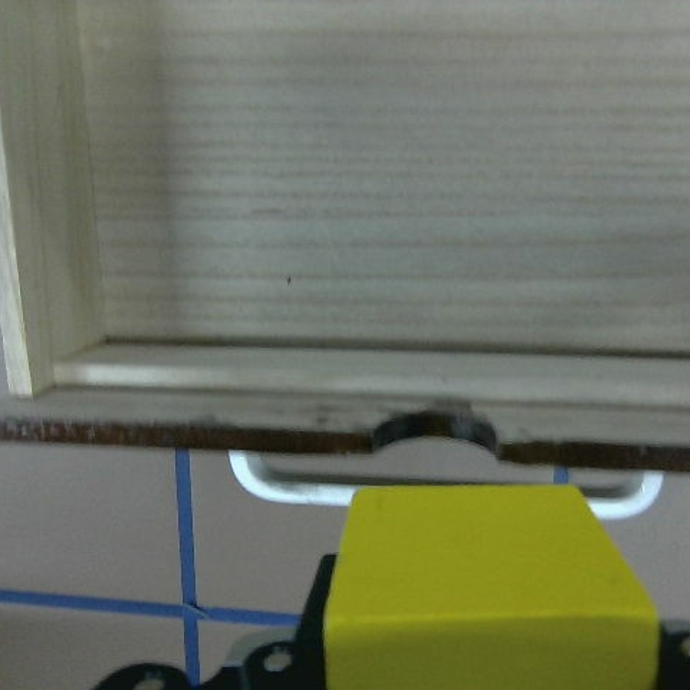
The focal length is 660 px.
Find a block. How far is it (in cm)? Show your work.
Position in the image: (489, 592)
Opposite edges: (331, 587), (643, 587)
Size in the image = 643 - 331 = 312 px
True size ≈ 5.3 cm
Distance = focal length · true size / size in the image = 660 · 5.3 / 312 = 11.2 cm
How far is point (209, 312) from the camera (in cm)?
28.7
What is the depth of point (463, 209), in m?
0.27
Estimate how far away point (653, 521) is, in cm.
39.6
